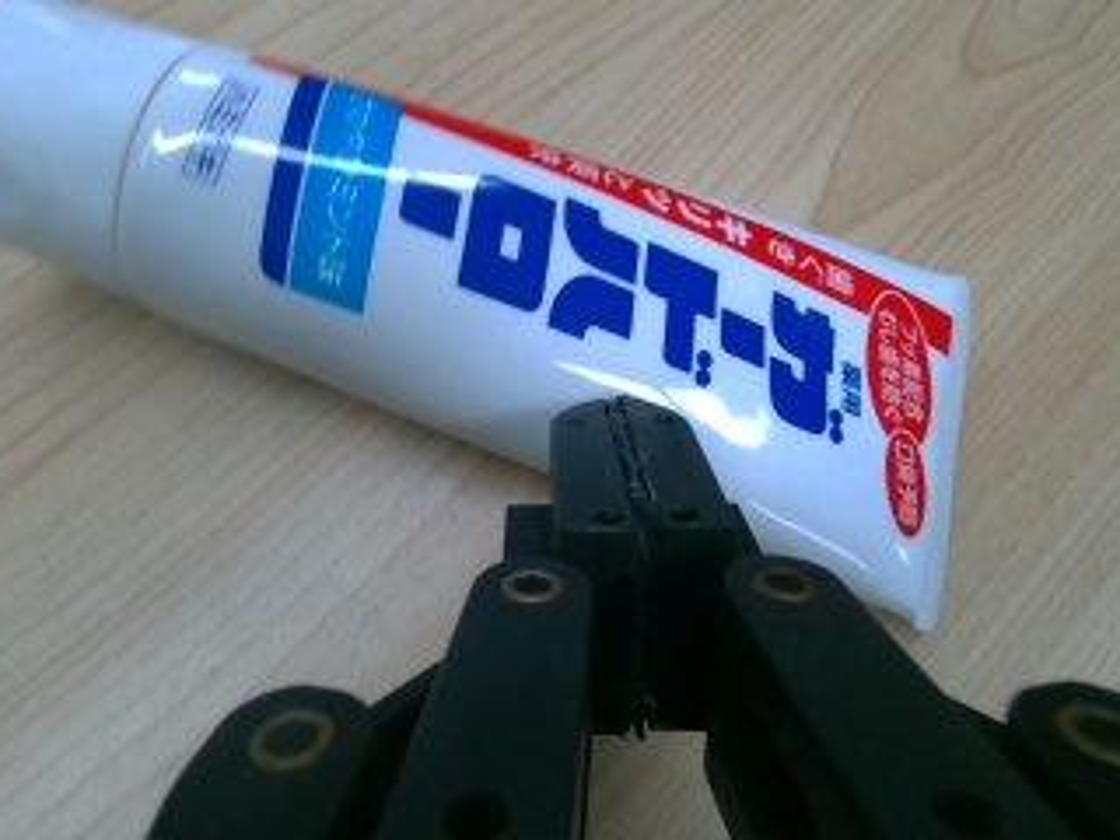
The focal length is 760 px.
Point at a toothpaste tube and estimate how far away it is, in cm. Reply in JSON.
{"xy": [467, 271], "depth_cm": 10.8}
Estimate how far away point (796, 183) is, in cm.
14.8
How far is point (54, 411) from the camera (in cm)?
12.2
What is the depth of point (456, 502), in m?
0.123
